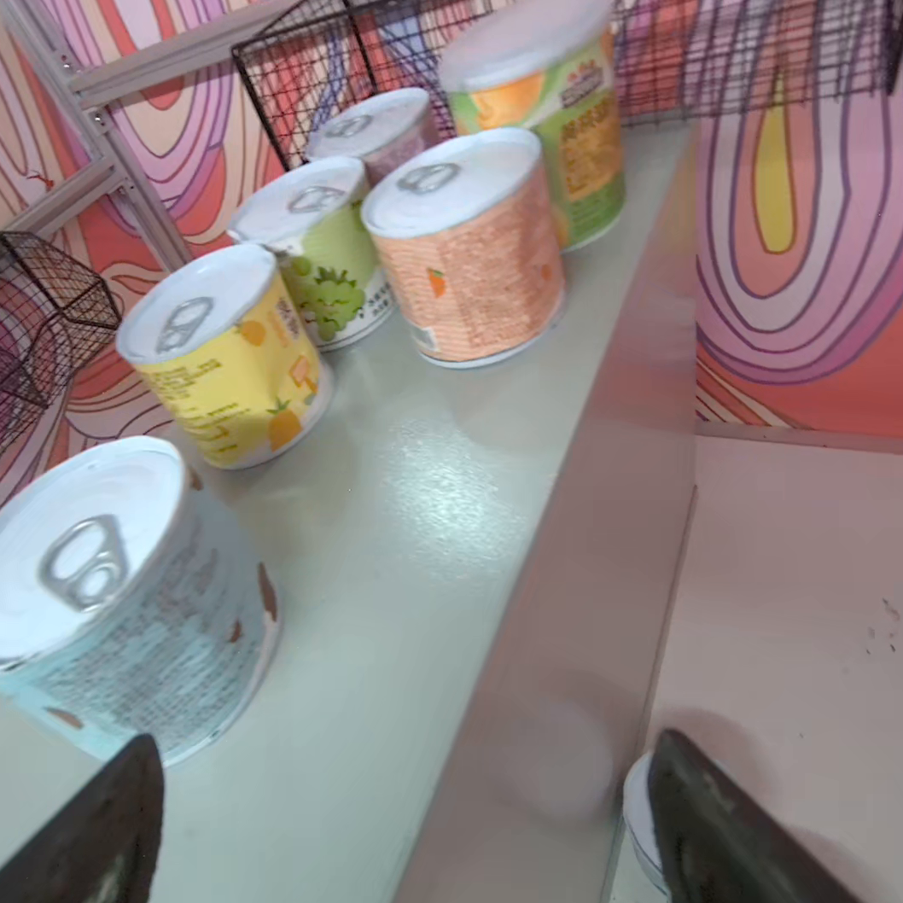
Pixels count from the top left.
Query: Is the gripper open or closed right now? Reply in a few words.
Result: The gripper is open.
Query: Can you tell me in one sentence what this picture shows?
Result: A gripper's dark fingertips are near a pale shelf holding several colourful cans with pull-tab lids, with wire baskets and a swirly patterned wall behind them.
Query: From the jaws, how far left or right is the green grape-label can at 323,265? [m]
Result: 0.031 m to the left, approximately.
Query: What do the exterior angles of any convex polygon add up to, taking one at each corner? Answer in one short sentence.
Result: They always add up to 360 degrees.
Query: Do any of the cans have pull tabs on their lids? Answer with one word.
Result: Yes
